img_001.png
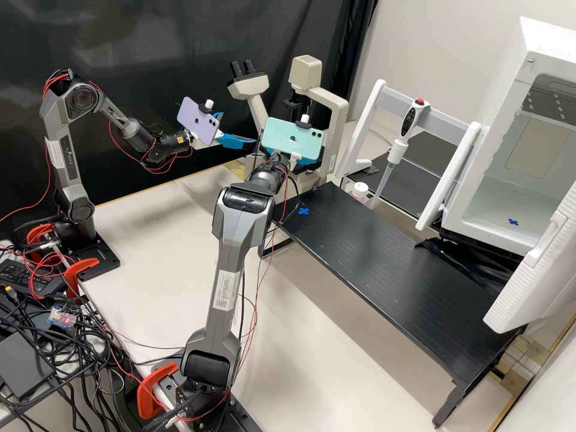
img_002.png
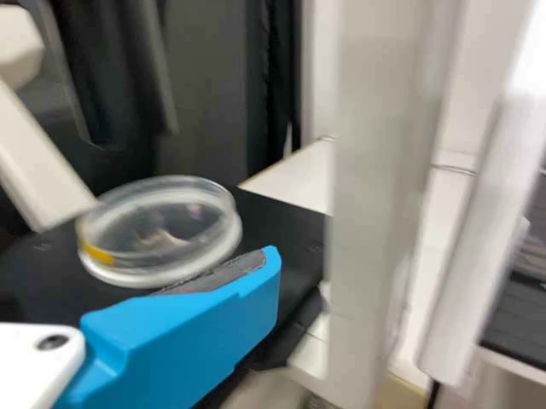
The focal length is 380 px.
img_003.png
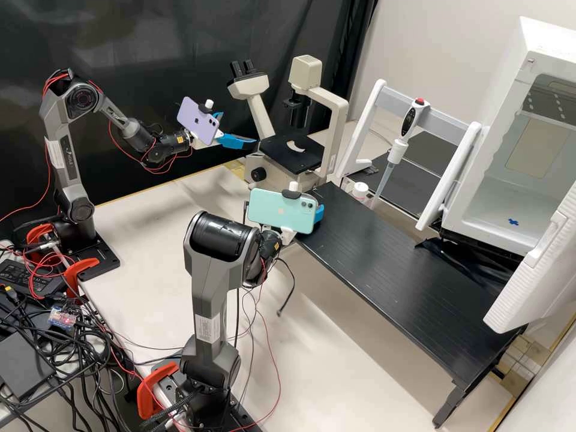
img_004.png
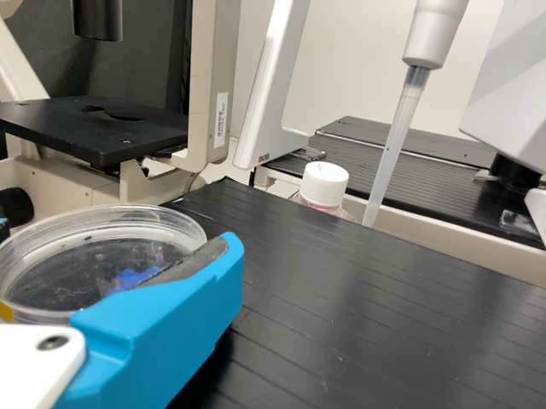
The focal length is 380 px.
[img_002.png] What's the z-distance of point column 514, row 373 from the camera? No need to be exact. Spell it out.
Eight inches

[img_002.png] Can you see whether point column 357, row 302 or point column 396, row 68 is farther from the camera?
Point column 357, row 302

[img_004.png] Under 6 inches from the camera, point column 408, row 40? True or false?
False

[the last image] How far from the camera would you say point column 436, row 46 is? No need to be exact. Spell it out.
Twelve inches

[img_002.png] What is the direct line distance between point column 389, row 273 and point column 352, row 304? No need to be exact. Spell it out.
One inch

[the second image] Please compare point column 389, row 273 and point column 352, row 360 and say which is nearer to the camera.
Point column 389, row 273

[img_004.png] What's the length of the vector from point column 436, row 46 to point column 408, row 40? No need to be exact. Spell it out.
One inch

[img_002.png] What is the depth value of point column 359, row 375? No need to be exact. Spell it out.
Seven inches

